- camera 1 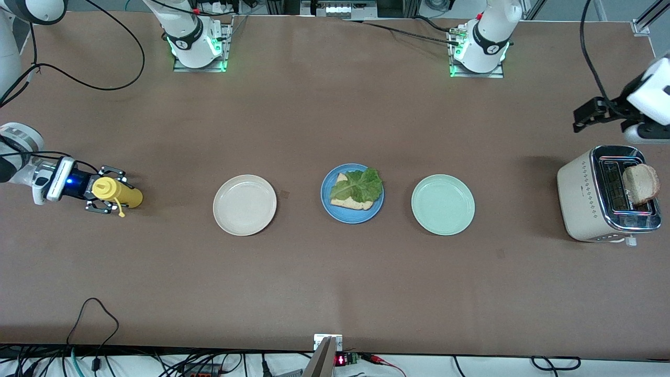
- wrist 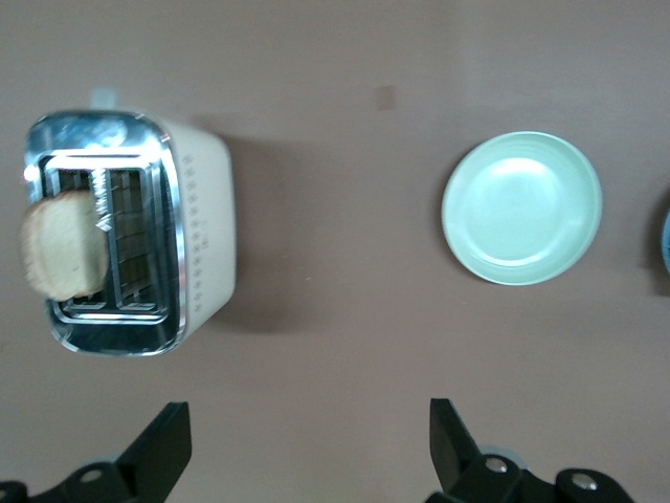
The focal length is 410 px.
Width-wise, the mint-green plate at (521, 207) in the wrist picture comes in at 8 inches.
